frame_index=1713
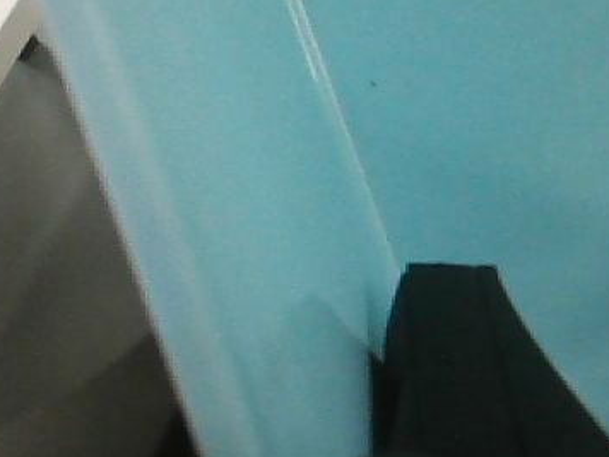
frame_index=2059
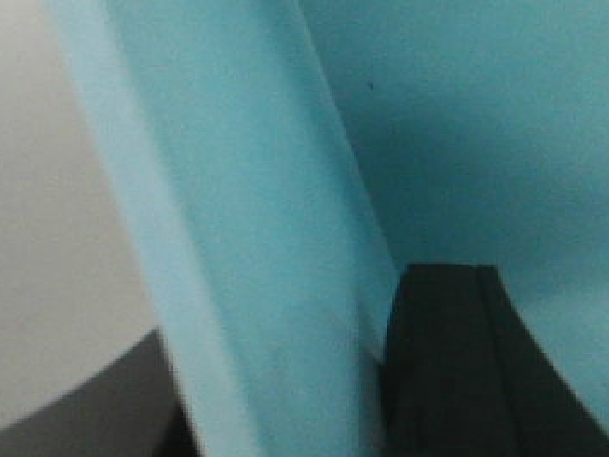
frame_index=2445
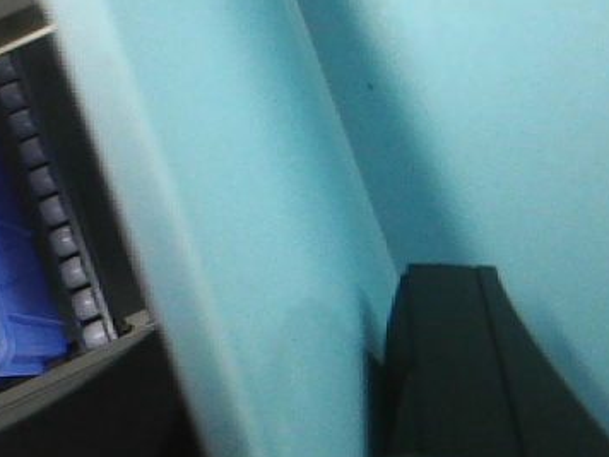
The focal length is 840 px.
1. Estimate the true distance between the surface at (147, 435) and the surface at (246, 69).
60 millimeters.
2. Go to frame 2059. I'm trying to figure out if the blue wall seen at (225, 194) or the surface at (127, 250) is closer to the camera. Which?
The blue wall seen at (225, 194).
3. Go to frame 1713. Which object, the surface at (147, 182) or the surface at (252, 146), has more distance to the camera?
The surface at (252, 146).
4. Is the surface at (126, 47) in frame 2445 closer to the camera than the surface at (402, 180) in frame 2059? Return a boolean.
True
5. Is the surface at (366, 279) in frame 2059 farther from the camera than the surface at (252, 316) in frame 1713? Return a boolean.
True
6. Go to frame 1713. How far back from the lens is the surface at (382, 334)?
117 millimeters.
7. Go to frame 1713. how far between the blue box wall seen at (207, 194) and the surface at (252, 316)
19 millimeters.
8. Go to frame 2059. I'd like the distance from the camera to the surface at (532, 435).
76 millimeters.
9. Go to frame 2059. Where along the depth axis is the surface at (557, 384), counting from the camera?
85 millimeters.
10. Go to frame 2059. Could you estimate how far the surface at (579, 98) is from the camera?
157 millimeters.
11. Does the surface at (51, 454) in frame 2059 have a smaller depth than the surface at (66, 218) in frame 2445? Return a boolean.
True
